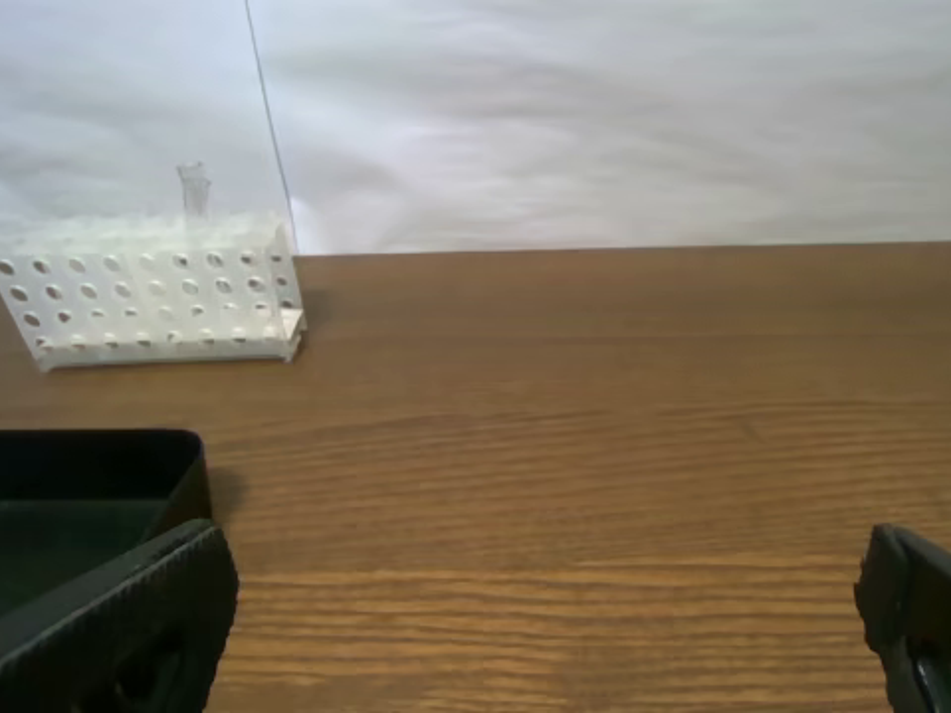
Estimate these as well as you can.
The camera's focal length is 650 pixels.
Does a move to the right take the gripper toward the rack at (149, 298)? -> nope
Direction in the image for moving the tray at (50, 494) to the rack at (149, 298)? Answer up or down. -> up
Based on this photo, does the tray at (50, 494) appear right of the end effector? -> nope
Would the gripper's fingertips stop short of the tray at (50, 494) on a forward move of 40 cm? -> nope
